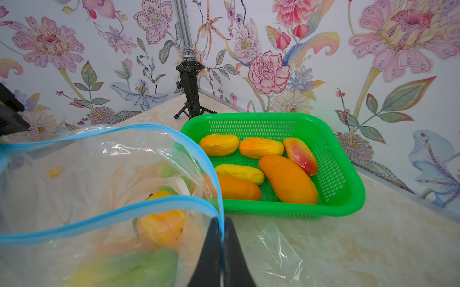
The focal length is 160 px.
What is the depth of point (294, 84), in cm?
46.9
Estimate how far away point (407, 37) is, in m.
0.281
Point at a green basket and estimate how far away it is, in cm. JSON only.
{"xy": [337, 181], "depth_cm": 31.4}
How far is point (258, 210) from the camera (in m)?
0.262
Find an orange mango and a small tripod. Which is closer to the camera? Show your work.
Orange mango: at (297, 151), depth ≈ 40.0 cm
Small tripod: at (189, 69), depth ≈ 51.0 cm
Comparison: 40.0 < 51.0
Closer to the camera: orange mango
